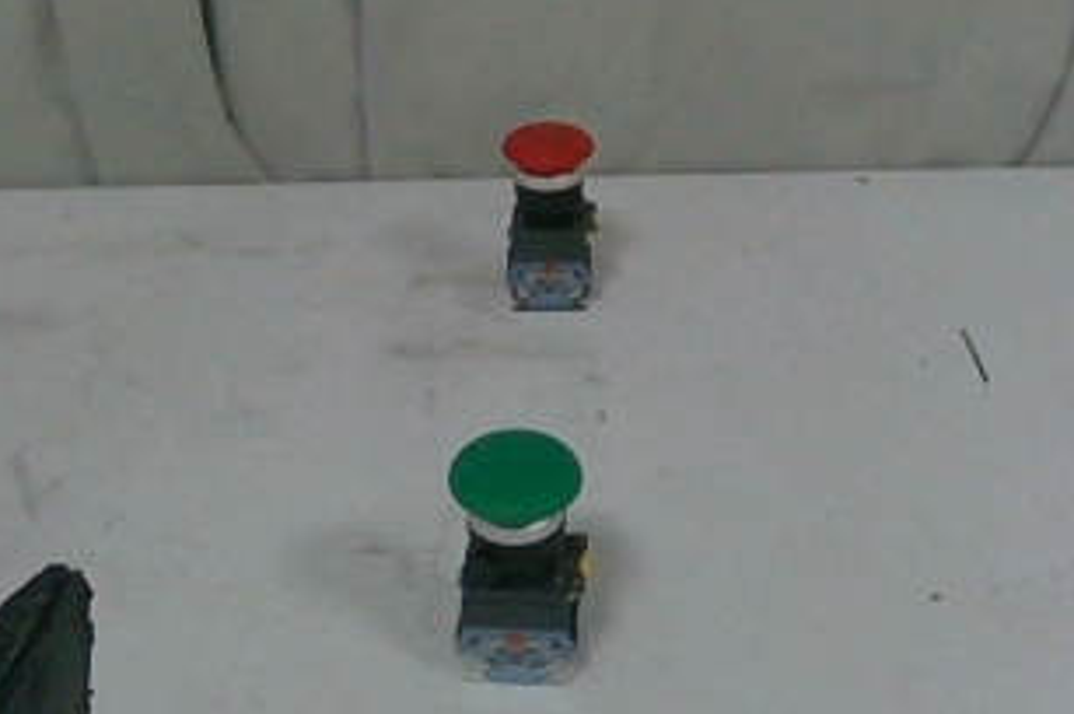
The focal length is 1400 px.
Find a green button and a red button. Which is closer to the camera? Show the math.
Green button: pixel (516, 477), depth: about 39.6 cm
Red button: pixel (547, 152), depth: about 57.3 cm
Compare the depths: 39.6 < 57.3
Closer to the camera: green button
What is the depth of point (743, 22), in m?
0.65
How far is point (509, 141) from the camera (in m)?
0.58
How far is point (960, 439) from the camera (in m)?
0.52
